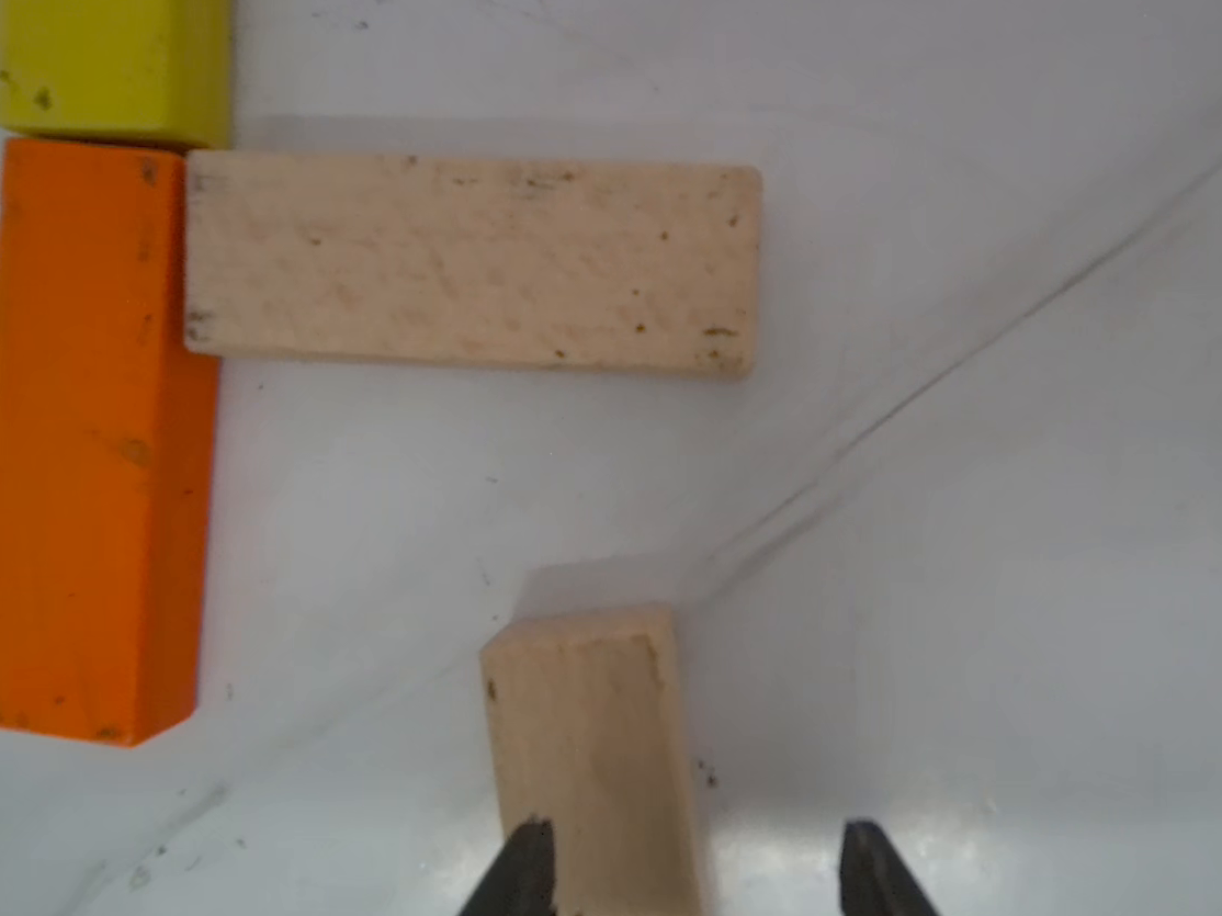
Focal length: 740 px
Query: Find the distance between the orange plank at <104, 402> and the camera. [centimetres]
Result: 11.5 cm
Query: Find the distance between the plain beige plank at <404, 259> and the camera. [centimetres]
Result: 11.2 cm
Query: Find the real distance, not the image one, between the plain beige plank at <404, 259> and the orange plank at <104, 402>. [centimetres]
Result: 5.2 cm
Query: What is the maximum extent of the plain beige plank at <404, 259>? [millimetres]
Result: 88 mm
